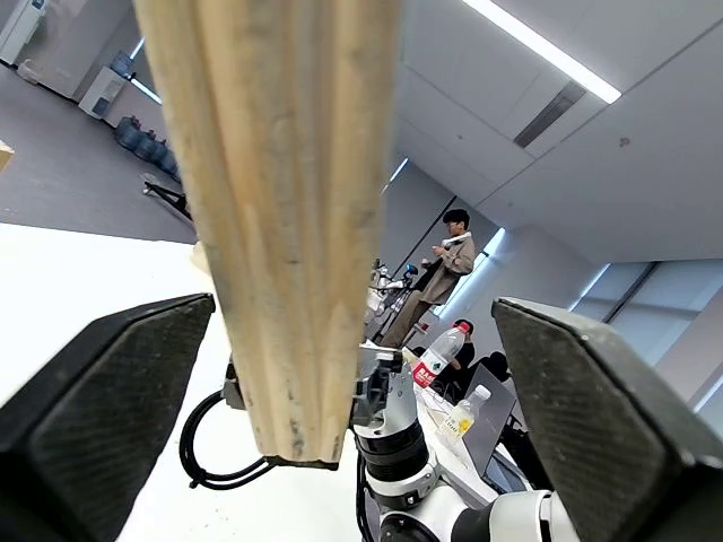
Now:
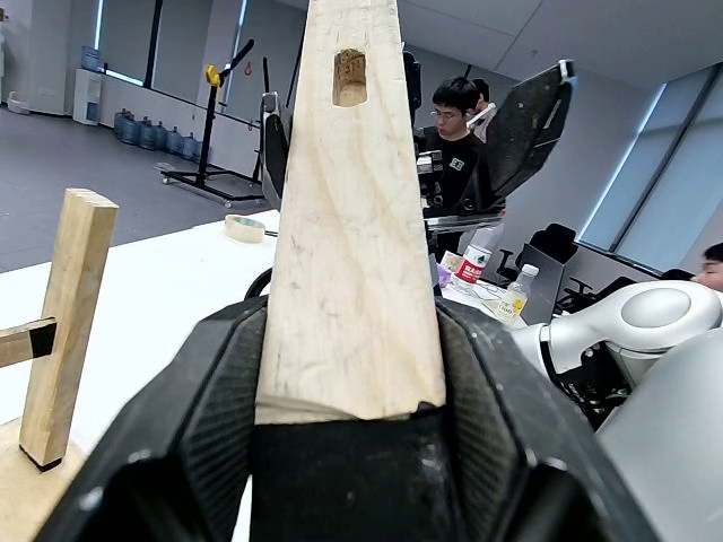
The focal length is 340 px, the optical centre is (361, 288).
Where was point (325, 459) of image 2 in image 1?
moved
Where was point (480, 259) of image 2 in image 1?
[436, 365]
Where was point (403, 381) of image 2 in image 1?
out of view
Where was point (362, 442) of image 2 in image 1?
moved
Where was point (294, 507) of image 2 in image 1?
moved
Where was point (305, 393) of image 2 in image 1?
out of view
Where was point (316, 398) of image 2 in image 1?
out of view
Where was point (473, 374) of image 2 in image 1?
on the gripper
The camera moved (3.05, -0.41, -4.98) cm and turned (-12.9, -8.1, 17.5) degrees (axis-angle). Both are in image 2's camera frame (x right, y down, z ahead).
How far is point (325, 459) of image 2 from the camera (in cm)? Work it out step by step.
Match in image 1: it moved, so can't triangulate
Depth ≈ 6.7 cm
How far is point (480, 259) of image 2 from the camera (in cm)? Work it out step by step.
Match in image 1: (436, 365)
Lens distortion: small
Corrected for the turn = (436, 365) rotated by (12.9, 8.1, -17.5) degrees = (495, 256)
Disparity in x = 495 - 480 = 15 px
Pixels from centre = 495 - 361 = 134 px
Depth = (focal length · move right - pixels from centre · move ahead) / disparity = (340 · 3.05 - 134 · (-4.98)) / 15 = (1037 - (-667.32)) / 15 = 1704.32 / 15 = 113.6 cm
